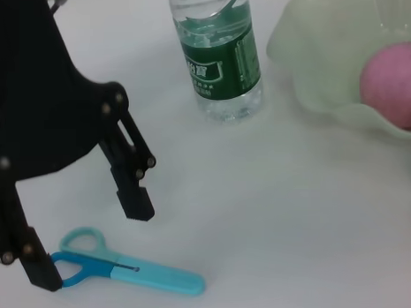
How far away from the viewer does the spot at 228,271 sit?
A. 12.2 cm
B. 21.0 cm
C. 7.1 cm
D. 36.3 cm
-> D
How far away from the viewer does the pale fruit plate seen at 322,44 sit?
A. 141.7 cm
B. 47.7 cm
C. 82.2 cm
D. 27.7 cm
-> B
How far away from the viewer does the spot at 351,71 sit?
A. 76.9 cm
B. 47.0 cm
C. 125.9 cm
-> B
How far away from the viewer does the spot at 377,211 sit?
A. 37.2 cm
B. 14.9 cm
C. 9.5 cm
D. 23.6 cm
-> A
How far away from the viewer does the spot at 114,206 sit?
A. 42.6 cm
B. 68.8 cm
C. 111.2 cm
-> A
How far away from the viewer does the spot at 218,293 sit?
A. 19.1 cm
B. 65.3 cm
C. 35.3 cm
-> C
